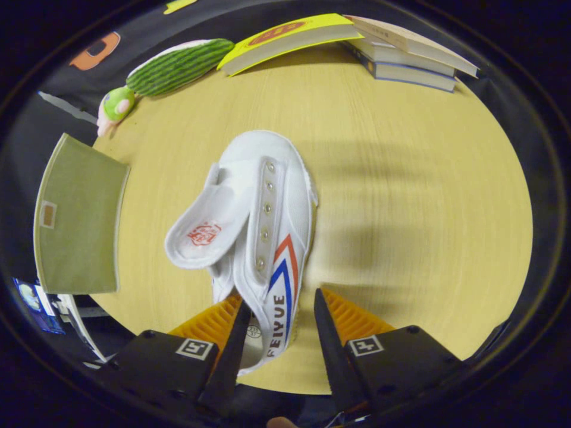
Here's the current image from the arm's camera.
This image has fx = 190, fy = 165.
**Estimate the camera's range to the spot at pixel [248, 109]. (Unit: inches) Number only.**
9

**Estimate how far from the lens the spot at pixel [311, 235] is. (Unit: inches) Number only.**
7

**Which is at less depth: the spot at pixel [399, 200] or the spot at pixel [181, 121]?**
spot at pixel [399, 200]

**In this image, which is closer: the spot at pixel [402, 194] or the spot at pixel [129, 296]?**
spot at pixel [402, 194]

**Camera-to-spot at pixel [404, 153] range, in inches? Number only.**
7

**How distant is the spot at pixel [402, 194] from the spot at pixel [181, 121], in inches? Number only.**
14

